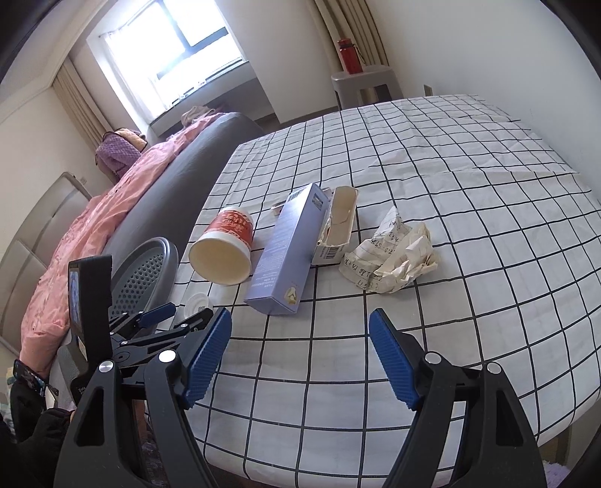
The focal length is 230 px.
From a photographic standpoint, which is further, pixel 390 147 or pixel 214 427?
pixel 390 147

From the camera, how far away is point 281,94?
5.434ft

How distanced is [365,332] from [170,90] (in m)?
3.232

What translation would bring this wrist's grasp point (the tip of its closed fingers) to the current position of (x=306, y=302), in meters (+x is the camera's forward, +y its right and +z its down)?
(0.083, 0.004, 0.011)

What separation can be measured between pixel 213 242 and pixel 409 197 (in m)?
0.225

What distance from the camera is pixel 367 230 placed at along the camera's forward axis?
9.36 inches

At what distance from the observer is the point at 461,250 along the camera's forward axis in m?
0.179

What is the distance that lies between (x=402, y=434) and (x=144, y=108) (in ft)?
10.171

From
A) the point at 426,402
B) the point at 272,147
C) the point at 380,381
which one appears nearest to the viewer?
the point at 426,402

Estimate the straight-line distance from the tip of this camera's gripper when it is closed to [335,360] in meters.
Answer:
0.068

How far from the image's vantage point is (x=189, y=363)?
7.0cm

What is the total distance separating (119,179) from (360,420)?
2.338m

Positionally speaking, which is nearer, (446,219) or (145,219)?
(446,219)

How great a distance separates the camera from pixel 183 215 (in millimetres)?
628

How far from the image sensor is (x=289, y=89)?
5.287 feet

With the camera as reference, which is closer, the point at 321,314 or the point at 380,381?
the point at 380,381

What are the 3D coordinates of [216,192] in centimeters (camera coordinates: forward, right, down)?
(42.5, -16.5, -11.8)

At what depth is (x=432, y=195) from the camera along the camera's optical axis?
0.764 ft

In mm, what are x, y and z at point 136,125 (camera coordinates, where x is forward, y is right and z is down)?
(1783, -1807, -1399)

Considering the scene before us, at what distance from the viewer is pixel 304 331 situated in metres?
0.194

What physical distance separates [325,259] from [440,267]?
107 millimetres

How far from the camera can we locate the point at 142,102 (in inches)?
69.75

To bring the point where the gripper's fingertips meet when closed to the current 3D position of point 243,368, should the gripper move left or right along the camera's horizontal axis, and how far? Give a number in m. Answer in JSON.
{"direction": "left", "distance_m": 0.054}

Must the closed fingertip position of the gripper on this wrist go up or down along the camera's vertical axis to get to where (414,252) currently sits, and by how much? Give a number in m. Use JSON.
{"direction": "up", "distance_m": 0.036}

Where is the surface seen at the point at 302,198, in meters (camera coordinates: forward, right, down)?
(0.248, 0.003, -0.058)

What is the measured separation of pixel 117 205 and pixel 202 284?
0.571m

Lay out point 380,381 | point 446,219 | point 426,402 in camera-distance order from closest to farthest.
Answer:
point 426,402 → point 380,381 → point 446,219
